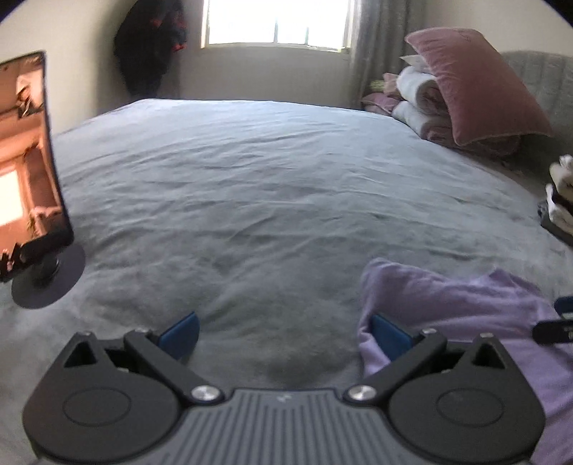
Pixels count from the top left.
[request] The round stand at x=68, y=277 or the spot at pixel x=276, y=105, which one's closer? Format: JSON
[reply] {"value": "round stand at x=68, y=277"}
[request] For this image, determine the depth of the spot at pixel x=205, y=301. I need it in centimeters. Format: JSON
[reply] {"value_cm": 16}
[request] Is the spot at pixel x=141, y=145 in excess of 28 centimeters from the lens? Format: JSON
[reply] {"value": true}
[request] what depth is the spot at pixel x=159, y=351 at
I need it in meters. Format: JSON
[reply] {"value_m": 0.08}
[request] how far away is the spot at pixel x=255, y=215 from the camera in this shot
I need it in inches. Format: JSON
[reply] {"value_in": 10}
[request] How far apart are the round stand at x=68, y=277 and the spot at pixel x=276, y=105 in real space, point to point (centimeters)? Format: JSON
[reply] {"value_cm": 121}
